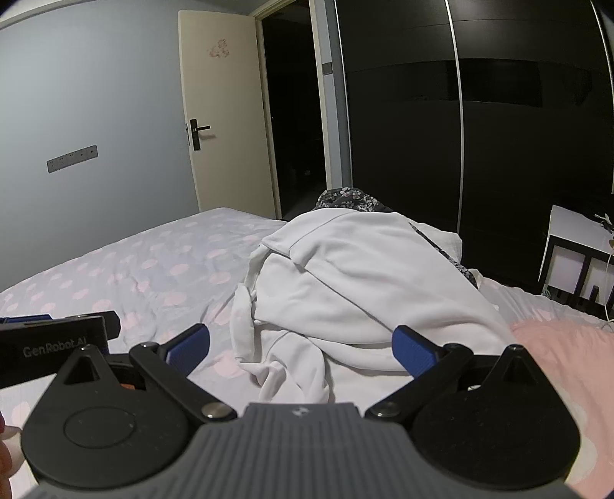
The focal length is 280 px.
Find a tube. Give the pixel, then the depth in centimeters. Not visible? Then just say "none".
none
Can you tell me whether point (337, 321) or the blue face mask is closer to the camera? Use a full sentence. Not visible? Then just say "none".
none
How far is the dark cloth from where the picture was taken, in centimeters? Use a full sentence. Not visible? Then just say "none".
From the viewpoint of this photo, the dark cloth is 59.1 centimetres away.
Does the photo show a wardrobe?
Yes
